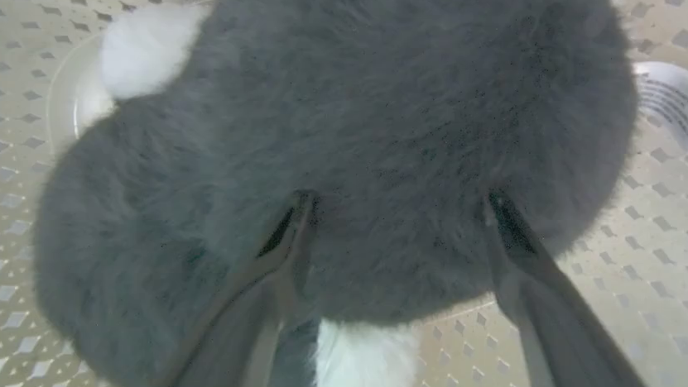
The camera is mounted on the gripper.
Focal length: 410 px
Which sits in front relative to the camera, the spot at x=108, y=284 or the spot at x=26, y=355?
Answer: The spot at x=108, y=284.
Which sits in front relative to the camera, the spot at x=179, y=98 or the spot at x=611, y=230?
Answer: The spot at x=179, y=98.
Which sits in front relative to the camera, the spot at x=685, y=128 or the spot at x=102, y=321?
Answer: The spot at x=685, y=128.
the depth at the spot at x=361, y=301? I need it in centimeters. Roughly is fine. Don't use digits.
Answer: Twelve centimetres.
